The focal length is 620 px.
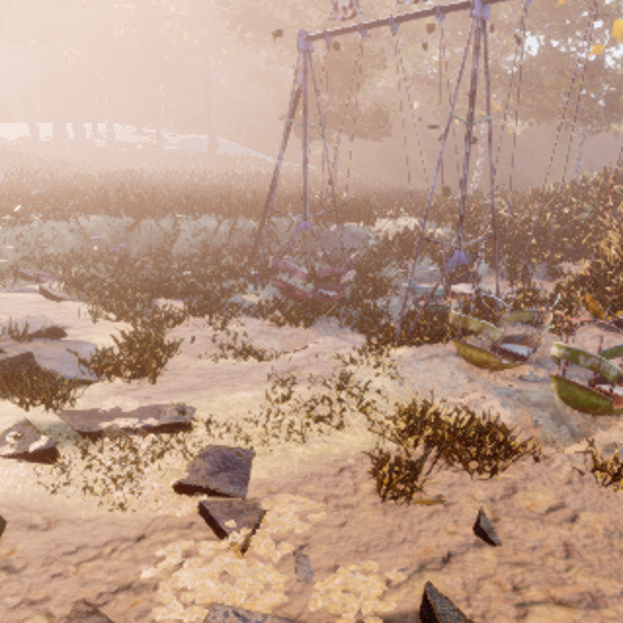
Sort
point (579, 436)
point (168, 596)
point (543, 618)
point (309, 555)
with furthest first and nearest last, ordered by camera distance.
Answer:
point (579, 436), point (309, 555), point (168, 596), point (543, 618)

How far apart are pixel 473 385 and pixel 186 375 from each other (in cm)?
497

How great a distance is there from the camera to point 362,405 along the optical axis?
9188mm

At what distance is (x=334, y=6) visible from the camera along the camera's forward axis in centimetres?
1561

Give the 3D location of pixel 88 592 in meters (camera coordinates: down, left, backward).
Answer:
(2.35, 1.83, -5.09)

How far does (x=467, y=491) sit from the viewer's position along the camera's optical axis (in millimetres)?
6686

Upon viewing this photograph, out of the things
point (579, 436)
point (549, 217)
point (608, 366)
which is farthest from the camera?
point (549, 217)

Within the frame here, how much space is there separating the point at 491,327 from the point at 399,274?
31.5 feet

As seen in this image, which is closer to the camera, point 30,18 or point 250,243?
point 250,243

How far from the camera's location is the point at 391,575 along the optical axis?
5.16 m

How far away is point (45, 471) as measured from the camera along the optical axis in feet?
23.6

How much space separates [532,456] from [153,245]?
18.0 m

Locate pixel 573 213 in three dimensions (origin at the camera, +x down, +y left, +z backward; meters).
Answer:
(-3.97, -11.07, -26.22)

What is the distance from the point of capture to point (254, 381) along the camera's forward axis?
33.6 feet

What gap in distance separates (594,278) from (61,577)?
1395cm

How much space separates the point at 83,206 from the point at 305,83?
39.8 ft

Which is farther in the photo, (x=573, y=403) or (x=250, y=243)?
(x=250, y=243)

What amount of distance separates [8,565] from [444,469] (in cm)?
459

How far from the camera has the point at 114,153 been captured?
82761 mm

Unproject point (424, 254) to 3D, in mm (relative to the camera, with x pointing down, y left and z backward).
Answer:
(-1881, -4125, -22524)

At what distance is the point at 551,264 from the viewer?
2127 centimetres

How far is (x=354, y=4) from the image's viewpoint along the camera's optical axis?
14880 mm

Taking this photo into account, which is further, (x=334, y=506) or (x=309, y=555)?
(x=334, y=506)
